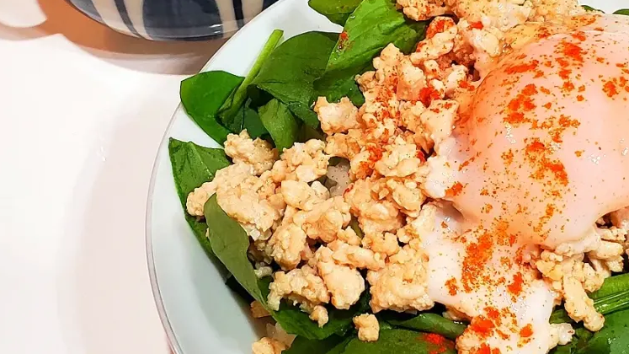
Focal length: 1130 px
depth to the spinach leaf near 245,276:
29 centimetres
